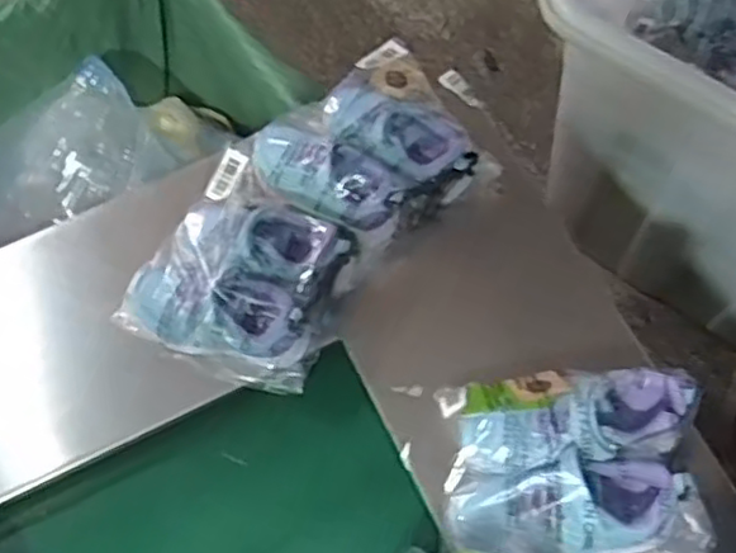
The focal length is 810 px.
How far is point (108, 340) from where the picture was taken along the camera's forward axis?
83.9 centimetres

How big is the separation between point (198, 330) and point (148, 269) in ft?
0.272

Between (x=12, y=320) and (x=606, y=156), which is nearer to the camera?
(x=12, y=320)

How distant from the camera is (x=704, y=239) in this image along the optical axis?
1.272m

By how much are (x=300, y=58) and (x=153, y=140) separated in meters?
0.723

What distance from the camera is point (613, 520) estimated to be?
2.056 ft

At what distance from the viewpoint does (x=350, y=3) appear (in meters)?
1.883

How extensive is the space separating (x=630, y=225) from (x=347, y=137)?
36.89 inches

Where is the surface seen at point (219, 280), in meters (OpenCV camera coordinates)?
(-0.130, 0.004, 0.710)

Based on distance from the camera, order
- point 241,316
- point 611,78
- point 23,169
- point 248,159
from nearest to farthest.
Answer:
point 241,316, point 248,159, point 611,78, point 23,169

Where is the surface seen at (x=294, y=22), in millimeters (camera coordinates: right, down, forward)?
(-164, -565, 1826)

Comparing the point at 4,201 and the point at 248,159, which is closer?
the point at 248,159

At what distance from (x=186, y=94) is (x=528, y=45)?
0.867 metres

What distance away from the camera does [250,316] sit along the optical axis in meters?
0.707

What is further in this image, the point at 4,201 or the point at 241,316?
the point at 4,201

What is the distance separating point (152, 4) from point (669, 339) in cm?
108.1

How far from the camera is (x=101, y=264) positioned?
0.817 m

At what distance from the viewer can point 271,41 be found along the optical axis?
1818mm

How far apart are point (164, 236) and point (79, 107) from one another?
430 mm

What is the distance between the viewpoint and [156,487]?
75.0 cm

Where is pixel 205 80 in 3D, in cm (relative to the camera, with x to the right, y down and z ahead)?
(-26.1, -31.4, 131.6)

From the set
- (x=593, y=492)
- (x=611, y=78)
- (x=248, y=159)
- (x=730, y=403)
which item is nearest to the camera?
(x=593, y=492)

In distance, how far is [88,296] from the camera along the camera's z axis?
0.825 meters
